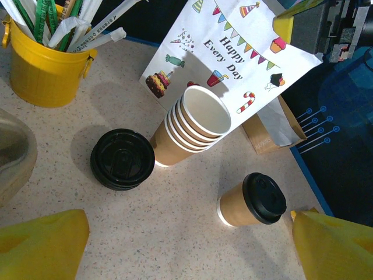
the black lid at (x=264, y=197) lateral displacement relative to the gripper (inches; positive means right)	4.8
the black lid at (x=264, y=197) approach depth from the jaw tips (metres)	0.220
